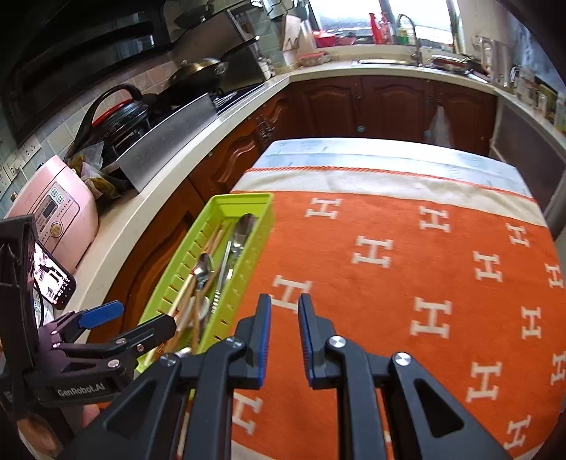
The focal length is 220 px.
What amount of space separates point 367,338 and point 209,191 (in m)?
0.478

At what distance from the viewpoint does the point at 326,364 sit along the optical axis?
0.072 metres

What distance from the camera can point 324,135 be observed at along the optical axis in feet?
3.418

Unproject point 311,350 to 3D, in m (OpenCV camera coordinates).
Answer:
(0.011, 0.042, 0.077)

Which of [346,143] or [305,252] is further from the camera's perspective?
[346,143]

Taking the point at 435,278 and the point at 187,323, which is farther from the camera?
the point at 187,323

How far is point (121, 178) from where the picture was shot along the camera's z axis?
1.198ft

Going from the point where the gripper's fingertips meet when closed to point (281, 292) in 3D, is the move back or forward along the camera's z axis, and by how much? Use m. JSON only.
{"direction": "forward", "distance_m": 0.129}

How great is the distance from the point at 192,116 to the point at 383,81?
841 millimetres

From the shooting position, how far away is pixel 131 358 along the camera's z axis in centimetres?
8.4

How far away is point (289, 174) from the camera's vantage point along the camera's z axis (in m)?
0.406

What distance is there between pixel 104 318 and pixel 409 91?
3.980 ft

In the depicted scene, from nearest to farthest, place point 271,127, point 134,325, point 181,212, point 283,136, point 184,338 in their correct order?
point 184,338 → point 134,325 → point 181,212 → point 271,127 → point 283,136

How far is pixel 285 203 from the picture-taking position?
35.7 centimetres

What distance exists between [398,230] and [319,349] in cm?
24.3

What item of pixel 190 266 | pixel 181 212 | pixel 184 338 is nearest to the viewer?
pixel 184 338

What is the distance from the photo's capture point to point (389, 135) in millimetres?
910

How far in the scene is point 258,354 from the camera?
7.3cm

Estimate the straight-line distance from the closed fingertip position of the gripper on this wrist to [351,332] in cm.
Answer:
11.8

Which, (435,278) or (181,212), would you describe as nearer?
(435,278)

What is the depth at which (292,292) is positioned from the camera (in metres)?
0.254

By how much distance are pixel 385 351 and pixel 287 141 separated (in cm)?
52.0

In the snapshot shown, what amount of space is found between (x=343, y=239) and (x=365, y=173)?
6.10 inches

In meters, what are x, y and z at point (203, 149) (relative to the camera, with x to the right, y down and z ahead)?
(-0.186, -0.218, 0.443)

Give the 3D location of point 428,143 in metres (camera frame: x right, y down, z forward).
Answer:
(0.731, -0.506, 0.828)

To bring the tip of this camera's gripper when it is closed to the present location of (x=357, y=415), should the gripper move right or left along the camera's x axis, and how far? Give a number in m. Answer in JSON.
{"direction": "right", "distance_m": 0.020}

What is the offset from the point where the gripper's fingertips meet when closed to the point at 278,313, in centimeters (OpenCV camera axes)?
(-0.7, 4.4, 11.3)
